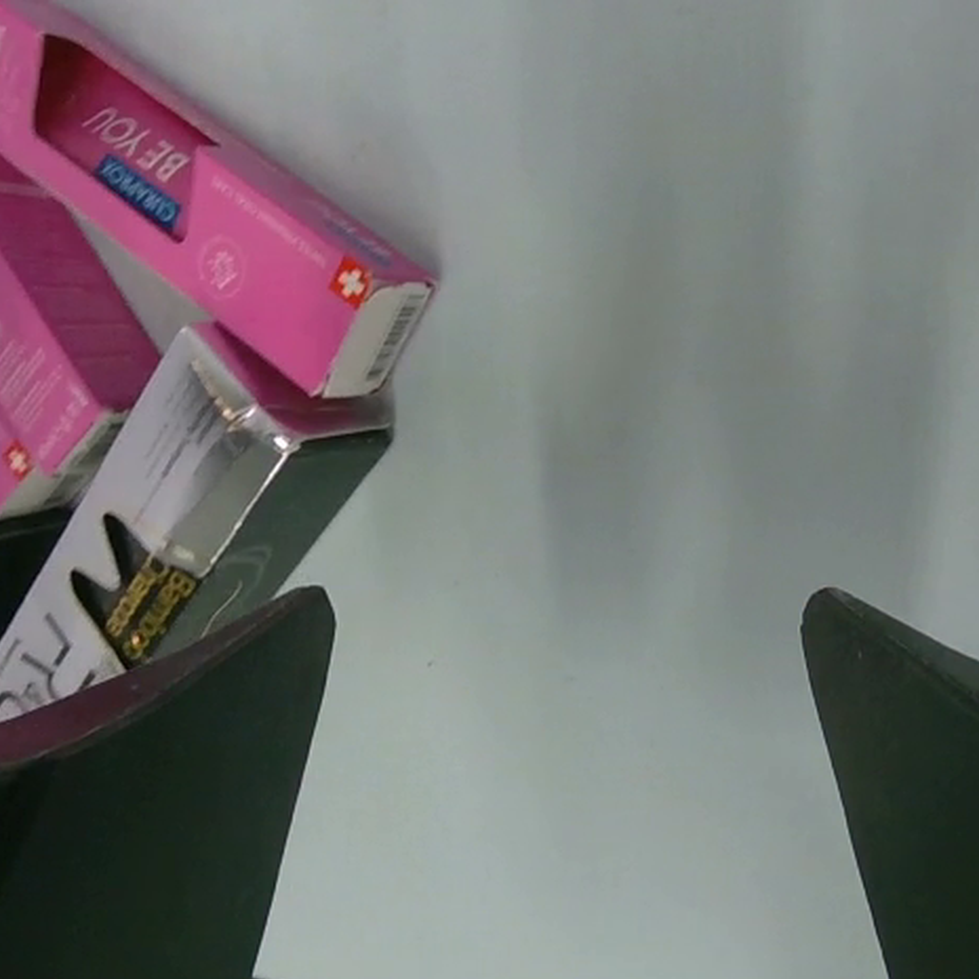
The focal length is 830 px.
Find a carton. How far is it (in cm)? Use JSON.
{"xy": [278, 264], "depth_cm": 21.0}
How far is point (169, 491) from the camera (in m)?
0.223
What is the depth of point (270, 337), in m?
0.214
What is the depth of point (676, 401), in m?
0.211
